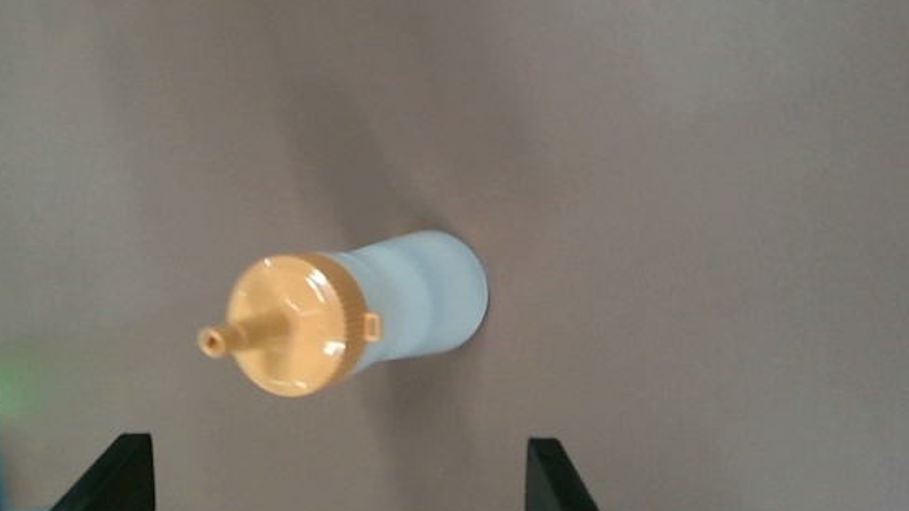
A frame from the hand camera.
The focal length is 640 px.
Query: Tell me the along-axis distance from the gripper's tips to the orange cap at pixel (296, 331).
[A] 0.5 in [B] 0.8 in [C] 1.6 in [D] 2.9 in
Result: D
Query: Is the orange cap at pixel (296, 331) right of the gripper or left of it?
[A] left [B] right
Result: A
